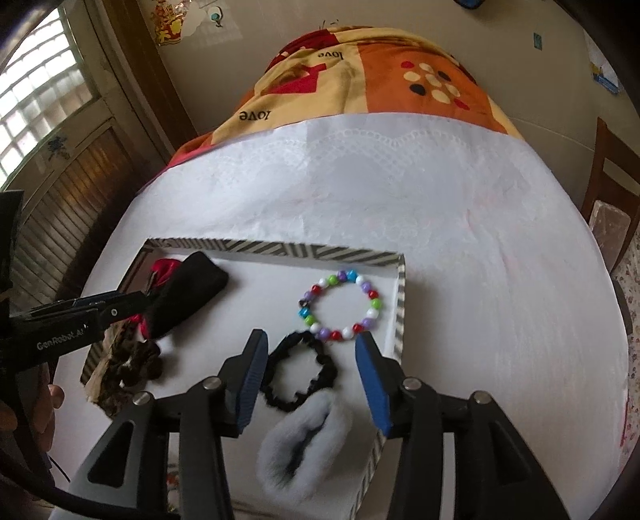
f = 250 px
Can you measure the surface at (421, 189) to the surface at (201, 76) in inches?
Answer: roughly 26.9 inches
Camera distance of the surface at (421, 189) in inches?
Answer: I'd estimate 9.8 inches.
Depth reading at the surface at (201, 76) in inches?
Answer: The surface at (201, 76) sits about 18.9 inches away.
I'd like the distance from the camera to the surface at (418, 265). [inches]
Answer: Roughly 8.8 inches.
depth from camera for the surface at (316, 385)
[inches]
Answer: 6.7 inches, roughly.
